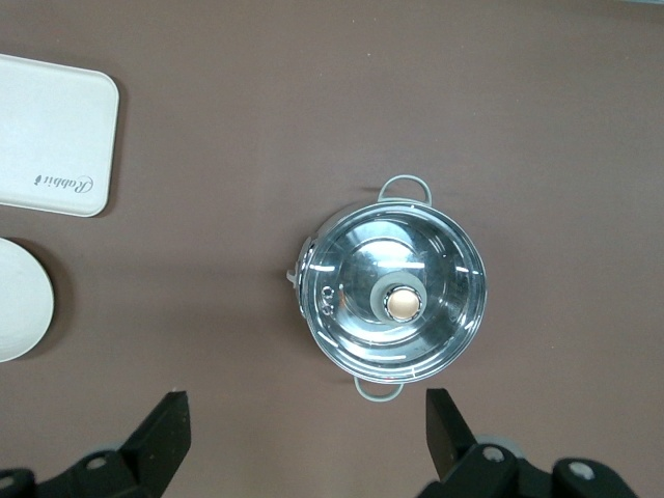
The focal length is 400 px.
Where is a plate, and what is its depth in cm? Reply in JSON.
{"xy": [26, 291], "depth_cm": 61.9}
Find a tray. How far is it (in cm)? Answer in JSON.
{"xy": [58, 109], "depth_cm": 60.0}
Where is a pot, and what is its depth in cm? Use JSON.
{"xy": [388, 279], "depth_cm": 50.2}
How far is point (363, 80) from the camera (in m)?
0.622
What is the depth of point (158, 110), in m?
0.613
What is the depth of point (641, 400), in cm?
69.4
